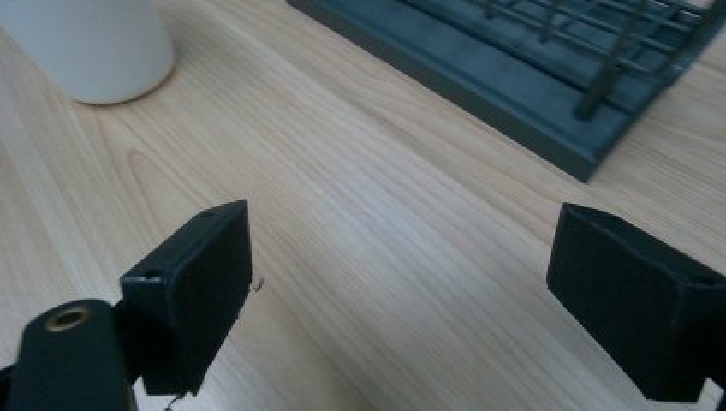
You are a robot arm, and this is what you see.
how far is the surface at <689, 348> from the basket at <550, 59> in real life
Measure in cm. Roughly is fine.

approx. 16 cm

How far is the surface at <273, 317> to the cup at <91, 41>? Measure in cm. Roughly is fine.

approx. 16 cm

Depth-wise, which is further back, the basket at <550, 59> or the surface at <689, 348>?

the basket at <550, 59>

